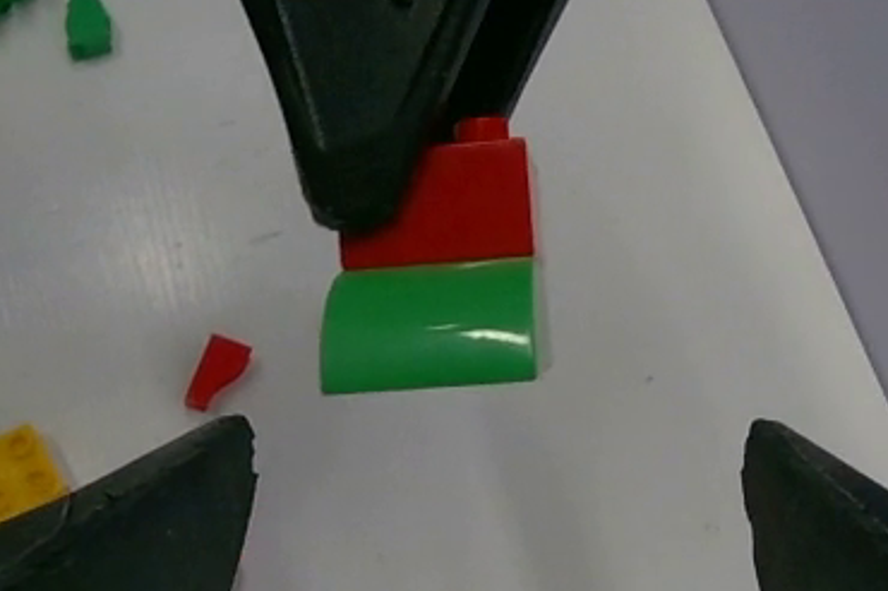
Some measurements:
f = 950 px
Input: Turn the picture a quarter turn clockwise: would the glossy green curved-top brick @ (426, 327) be above or below the yellow brick @ (10, 474)?
Output: Below.
Input: If my eyes are on the small red lego @ (224, 363) and I'm where the camera is, should I glance left or right to spot the yellow brick @ (10, 474)?
Output: Left.
Input: Which side of the frame, left or right, would you cut away to lose the glossy green curved-top brick @ (426, 327) while keeping the small red lego @ (224, 363)?
Output: Right.
